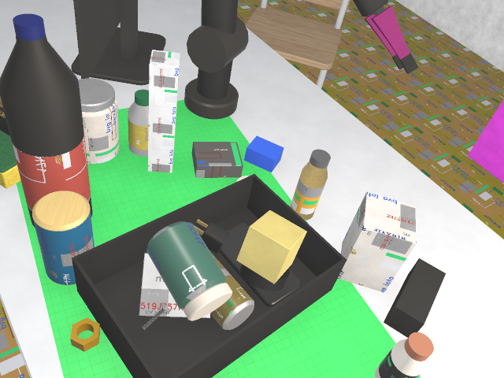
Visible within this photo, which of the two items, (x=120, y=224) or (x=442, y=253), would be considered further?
(x=442, y=253)

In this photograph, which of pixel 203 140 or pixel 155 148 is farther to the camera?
pixel 203 140

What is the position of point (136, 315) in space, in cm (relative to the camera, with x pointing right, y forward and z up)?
(-15.1, 61.3, -16.6)

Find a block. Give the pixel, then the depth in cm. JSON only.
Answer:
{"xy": [264, 153], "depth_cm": 84.7}

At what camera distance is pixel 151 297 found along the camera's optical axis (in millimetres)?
584

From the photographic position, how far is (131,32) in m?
0.99

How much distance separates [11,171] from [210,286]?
1.298ft

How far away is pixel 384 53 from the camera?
3211 mm

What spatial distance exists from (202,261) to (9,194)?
0.37 metres

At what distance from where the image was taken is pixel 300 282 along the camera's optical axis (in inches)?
26.94

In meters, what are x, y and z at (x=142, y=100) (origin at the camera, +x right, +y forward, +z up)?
(-0.179, 0.766, 0.145)

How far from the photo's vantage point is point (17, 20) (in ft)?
1.63

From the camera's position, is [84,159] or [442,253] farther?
[442,253]

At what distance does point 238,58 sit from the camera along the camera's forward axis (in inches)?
44.82

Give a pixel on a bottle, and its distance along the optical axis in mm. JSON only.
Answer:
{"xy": [311, 184], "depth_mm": 732}

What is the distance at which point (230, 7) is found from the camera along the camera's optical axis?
0.81 meters

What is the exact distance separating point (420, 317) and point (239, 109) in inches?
21.91

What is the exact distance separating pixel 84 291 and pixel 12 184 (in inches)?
10.17

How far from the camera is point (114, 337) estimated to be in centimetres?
55.5
